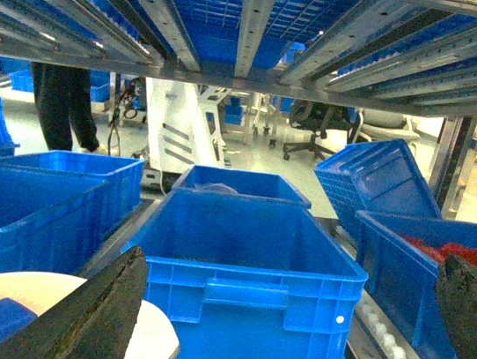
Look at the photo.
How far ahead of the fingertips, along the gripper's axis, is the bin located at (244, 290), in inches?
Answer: 9 in
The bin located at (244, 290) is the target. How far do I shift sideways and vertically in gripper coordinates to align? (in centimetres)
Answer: Left 3 cm, down 26 cm
